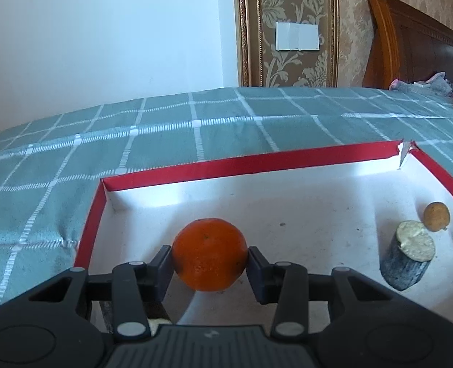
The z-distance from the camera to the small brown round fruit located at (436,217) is 177 mm.
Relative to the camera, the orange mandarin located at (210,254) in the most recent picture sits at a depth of 126 mm.
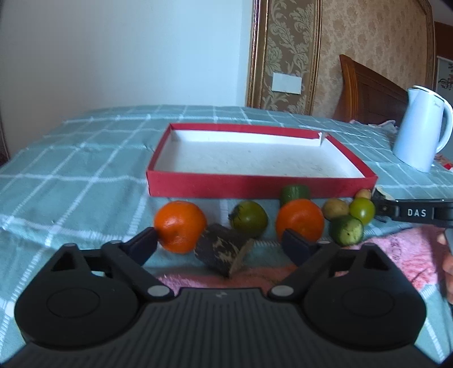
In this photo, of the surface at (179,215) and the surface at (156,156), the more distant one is the surface at (156,156).
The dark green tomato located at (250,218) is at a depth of 176 mm.
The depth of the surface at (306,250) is 105 mm.
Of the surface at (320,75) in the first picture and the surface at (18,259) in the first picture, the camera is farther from the surface at (320,75) in the first picture.
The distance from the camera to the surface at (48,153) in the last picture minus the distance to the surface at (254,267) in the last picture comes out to 155 mm.
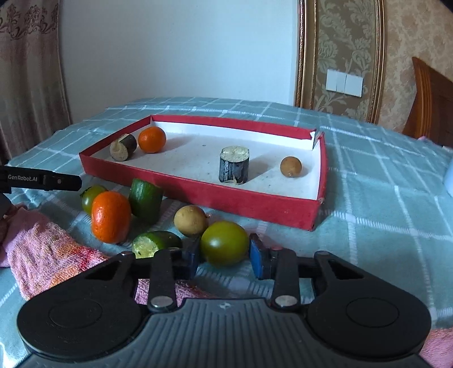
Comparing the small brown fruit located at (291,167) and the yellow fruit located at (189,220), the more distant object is the small brown fruit.
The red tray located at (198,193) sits 196 mm from the camera.
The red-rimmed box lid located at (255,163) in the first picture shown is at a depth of 231 mm.
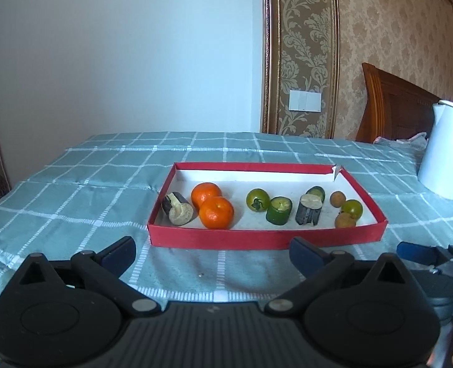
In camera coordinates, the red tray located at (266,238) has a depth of 252 mm.
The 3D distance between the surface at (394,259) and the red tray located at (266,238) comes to 178 mm.
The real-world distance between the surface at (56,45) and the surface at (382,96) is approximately 1579 mm.
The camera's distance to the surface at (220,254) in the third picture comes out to 121 mm.
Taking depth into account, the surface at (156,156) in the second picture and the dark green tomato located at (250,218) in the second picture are 155 mm apart.
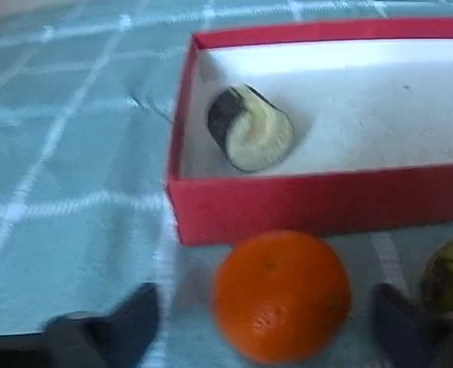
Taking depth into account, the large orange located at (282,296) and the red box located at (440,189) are 88 mm apart.
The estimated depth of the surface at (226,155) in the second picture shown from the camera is 337 mm.
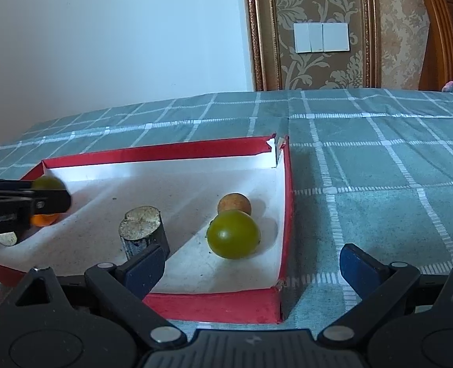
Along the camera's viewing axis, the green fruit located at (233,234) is 189 mm out.
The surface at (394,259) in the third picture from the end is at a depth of 79 mm.
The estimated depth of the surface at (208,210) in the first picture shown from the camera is 220 mm.
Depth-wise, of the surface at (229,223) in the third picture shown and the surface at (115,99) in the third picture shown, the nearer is the surface at (229,223) in the third picture shown.
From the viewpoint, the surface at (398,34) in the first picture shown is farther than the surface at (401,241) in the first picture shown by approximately 691 mm.
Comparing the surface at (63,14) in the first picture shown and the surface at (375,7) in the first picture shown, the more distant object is the surface at (375,7) in the first picture shown.
